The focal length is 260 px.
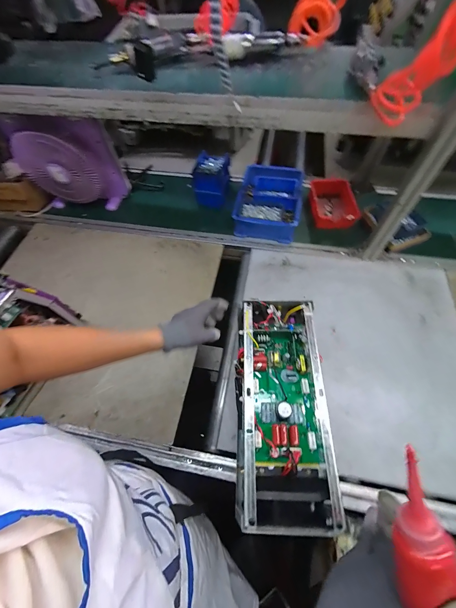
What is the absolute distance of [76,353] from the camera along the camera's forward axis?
1.209 ft

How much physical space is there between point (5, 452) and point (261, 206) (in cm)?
86.9

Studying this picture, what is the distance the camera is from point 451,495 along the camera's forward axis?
508 mm

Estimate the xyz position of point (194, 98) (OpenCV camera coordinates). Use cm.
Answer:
(-7.3, -45.6, 56.6)

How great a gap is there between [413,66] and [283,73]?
0.286 meters

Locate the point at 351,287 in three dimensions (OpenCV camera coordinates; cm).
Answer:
(37.5, -5.0, 77.2)

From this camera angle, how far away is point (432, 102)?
0.510 metres

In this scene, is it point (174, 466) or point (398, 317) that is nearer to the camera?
point (174, 466)

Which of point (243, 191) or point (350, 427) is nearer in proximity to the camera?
point (350, 427)

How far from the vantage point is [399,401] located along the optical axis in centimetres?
59.7

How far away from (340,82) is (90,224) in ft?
2.818

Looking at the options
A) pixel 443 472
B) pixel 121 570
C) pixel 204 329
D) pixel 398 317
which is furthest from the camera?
pixel 398 317

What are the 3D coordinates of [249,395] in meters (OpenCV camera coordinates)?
(0.033, 0.141, 0.393)

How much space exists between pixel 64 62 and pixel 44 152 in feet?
0.782

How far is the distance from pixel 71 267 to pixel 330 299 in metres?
0.825

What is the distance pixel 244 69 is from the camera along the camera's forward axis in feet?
1.995

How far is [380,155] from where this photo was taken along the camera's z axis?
0.855m

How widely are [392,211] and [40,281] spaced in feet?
3.387

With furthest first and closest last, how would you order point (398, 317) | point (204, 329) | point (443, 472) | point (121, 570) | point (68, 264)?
point (68, 264) → point (398, 317) → point (443, 472) → point (204, 329) → point (121, 570)

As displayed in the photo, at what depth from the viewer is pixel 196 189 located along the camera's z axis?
90.7 centimetres

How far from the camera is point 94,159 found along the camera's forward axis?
807 millimetres

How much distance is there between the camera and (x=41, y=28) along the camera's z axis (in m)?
0.728
